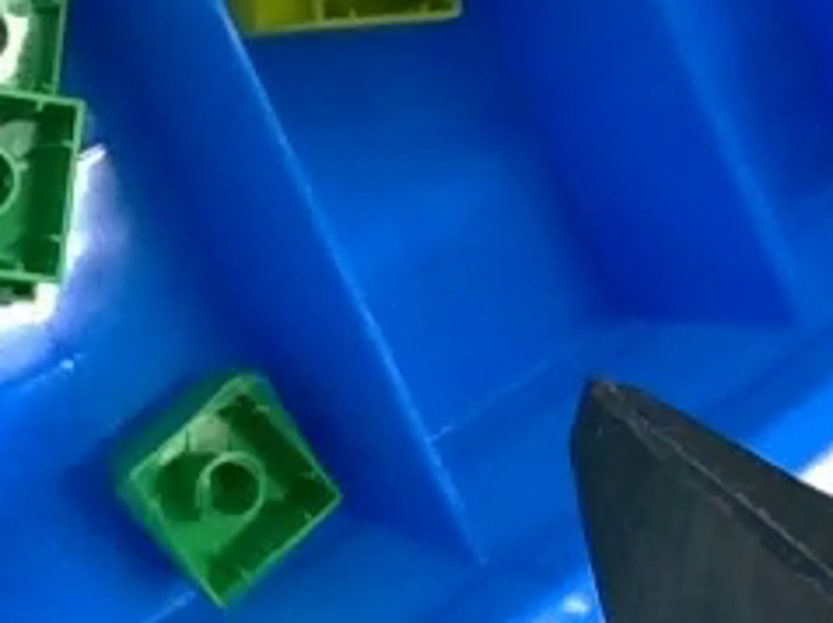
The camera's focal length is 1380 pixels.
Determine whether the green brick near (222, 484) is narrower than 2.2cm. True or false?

False

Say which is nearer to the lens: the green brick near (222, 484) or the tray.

The green brick

